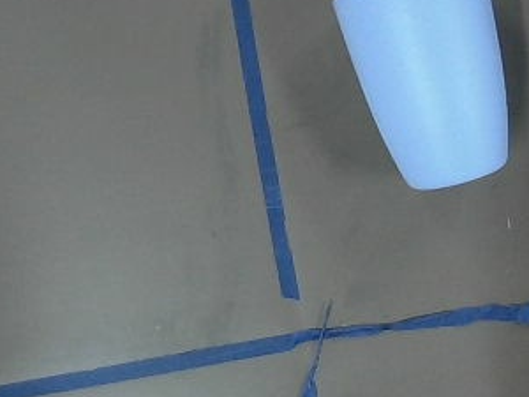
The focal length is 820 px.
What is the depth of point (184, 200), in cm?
46.0
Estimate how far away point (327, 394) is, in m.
0.465
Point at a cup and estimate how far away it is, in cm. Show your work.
Pixel: (418, 27)
Edge pixels: (365, 96), (499, 58)
Apparent size = √((499 − 365)² + (96 − 58)²) = 139 px
Real size ≈ 6.8 cm
Depth = focal length × real size / apparent size = 820 × 6.8 / 139 = 40.1 cm
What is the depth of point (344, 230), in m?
0.462
